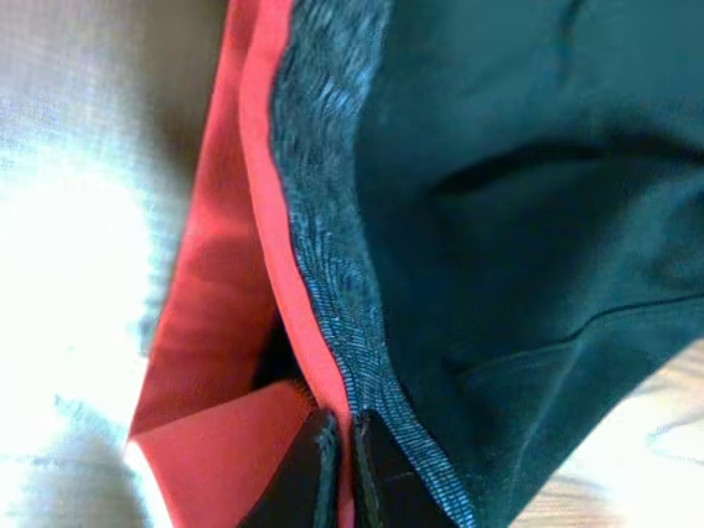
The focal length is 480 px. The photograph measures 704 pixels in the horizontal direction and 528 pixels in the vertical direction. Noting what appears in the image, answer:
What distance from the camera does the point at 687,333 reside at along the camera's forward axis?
30.6cm

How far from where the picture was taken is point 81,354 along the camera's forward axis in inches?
7.37

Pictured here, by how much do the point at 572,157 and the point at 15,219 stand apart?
9.91 inches

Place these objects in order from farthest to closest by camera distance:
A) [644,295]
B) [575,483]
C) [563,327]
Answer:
1. [575,483]
2. [644,295]
3. [563,327]

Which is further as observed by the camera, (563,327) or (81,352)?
(563,327)

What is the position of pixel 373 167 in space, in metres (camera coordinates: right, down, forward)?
(0.009, -0.043, 0.212)

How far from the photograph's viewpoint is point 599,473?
0.34 meters

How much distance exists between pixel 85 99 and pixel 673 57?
284mm

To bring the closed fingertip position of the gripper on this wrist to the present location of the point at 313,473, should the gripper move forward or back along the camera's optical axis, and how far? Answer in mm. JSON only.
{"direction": "back", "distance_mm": 28}

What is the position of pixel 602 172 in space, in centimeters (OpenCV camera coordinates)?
(13.2, -4.8, 25.1)

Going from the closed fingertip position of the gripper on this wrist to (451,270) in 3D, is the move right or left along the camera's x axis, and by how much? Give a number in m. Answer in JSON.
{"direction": "right", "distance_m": 0.052}

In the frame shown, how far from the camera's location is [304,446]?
74 mm

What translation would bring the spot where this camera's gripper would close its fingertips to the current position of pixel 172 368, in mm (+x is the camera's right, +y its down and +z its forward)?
(-74, 10, 105)

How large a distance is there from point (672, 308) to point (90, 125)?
32.4 cm

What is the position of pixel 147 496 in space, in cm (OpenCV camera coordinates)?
(-9.5, 10.8, 21.9)

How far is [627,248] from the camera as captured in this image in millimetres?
258

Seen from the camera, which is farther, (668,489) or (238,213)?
(668,489)

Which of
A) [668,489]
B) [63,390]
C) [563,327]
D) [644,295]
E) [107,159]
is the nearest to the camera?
[107,159]

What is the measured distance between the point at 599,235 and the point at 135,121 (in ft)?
0.72

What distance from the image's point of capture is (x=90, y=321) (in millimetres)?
184

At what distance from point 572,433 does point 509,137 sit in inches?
7.64

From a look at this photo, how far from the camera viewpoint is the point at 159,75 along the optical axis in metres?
0.17

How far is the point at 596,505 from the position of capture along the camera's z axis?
0.35 metres

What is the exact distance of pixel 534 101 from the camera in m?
0.23

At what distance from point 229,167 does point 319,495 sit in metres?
0.14

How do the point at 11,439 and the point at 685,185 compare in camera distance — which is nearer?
the point at 11,439

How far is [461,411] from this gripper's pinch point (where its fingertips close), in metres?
0.18
